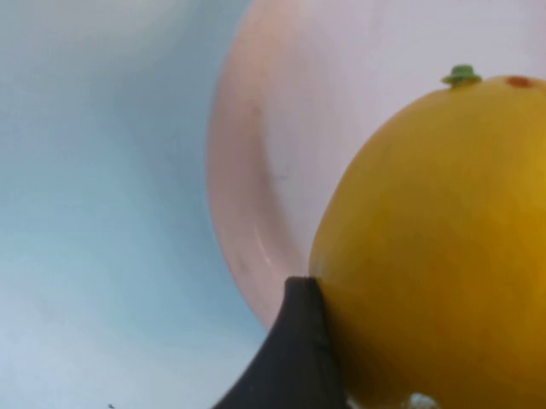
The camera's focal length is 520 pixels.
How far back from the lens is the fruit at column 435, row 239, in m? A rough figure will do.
It's 0.08 metres away.
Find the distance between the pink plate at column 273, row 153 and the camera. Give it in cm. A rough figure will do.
Around 19 centimetres.
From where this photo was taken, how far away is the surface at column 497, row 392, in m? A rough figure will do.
Roughly 0.08 metres from the viewpoint.
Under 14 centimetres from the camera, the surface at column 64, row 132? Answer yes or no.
no
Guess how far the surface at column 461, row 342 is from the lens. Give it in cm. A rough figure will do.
It's about 8 centimetres away.
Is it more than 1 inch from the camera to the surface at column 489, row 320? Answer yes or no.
yes
